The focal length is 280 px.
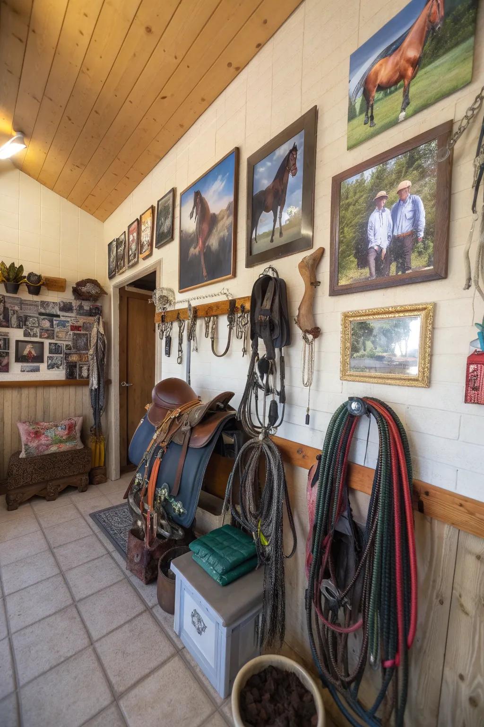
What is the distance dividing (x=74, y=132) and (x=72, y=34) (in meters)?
0.82

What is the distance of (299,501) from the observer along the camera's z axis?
1.39 metres

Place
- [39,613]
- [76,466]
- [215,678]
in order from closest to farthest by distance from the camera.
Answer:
[215,678], [39,613], [76,466]

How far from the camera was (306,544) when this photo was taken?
49.9 inches

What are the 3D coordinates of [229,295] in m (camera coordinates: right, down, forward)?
(-0.08, -0.43, 1.78)

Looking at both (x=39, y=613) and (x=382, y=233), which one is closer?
(x=382, y=233)

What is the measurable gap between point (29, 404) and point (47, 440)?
51 cm

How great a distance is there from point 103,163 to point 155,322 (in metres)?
1.57

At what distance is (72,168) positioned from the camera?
2.80 m

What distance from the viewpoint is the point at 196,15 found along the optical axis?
1405mm

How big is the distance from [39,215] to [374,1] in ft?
11.5

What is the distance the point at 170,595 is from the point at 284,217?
83.5 inches

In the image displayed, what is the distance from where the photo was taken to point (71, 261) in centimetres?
340

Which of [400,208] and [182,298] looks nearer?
[400,208]

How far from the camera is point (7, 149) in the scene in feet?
8.38

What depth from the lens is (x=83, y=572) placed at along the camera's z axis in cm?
193

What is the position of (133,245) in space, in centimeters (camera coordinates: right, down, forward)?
(-112, -121, 293)

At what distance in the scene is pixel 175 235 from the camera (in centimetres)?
234

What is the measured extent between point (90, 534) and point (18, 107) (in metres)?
3.47

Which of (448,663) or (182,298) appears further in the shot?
(182,298)

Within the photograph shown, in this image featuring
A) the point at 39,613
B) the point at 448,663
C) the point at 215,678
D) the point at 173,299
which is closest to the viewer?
the point at 448,663

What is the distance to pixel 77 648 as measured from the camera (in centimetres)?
141

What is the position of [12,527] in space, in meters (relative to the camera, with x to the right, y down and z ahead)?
(-1.97, 1.40, 2.44)
